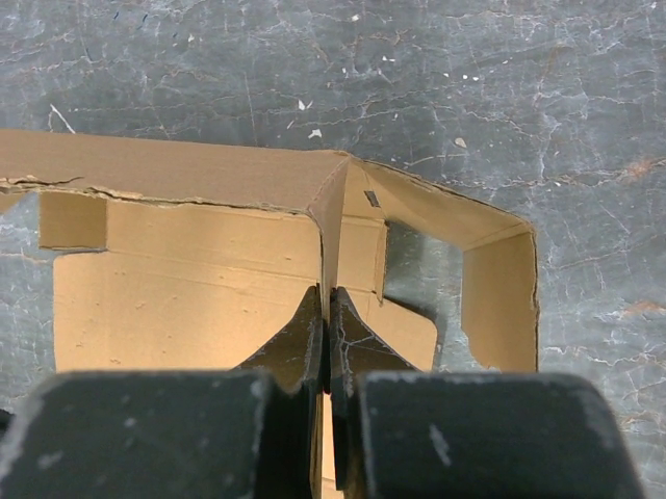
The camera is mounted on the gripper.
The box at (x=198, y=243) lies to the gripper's left.
